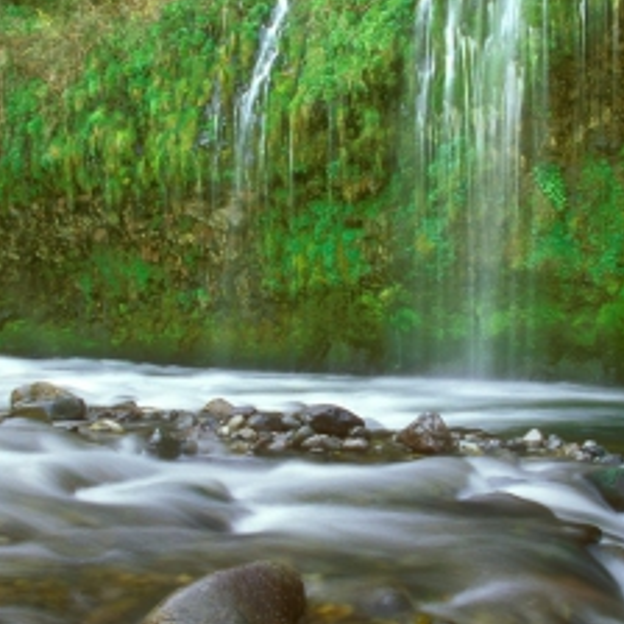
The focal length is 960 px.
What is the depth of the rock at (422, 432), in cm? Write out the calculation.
Endpoints: (395, 437), (454, 438)
True size ≈ 34.7 cm
Size in pixels = √((454 − 395)² + (438 − 437)²) = 59 px
Distance = focal length × true size ÷ size in pixels = 960 × 34.7 ÷ 59 = 564.6 cm
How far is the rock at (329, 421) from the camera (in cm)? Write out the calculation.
Endpoints: (301, 413), (365, 426)
True size ≈ 40.6 cm
Size in pixels = √((365 − 301)² + (426 − 413)²) = 65 px
Distance = focal length × true size ÷ size in pixels = 960 × 40.6 ÷ 65 = 599.6 cm
